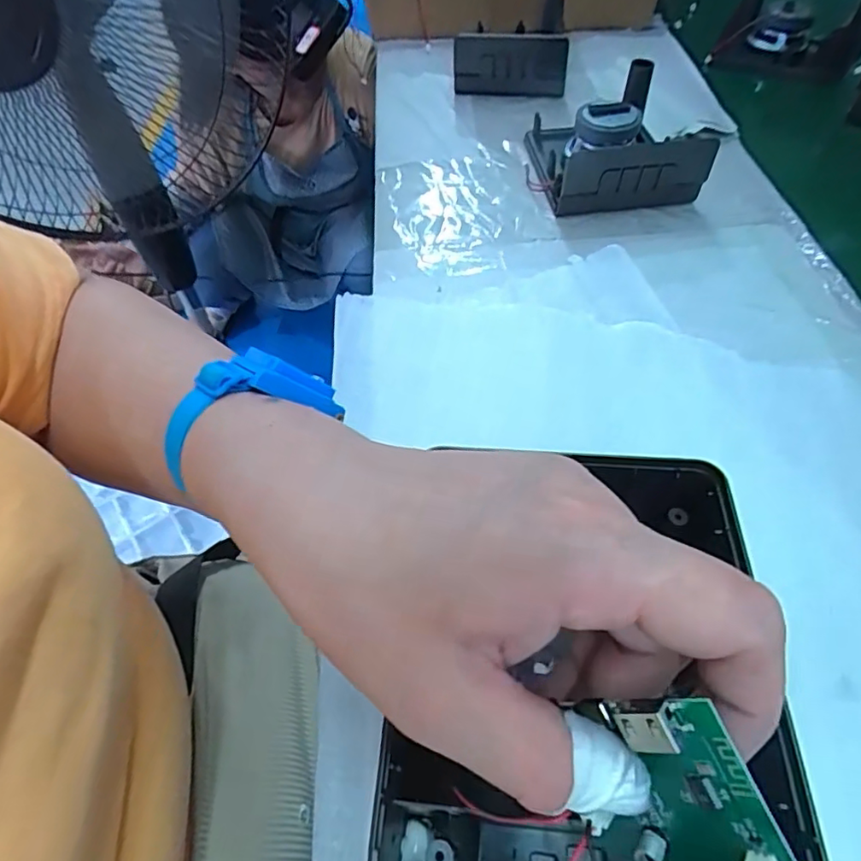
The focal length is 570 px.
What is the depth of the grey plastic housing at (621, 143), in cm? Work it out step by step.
Edge pixels: (557, 216), (706, 135)
Actual size ≈ 15.6 cm
Size in the image = √((706 − 557)² + (216 − 135)²) = 170 px
Depth = focal length × actual size ÷ size in the image = 570 × 15.6 ÷ 170 = 52.3 cm
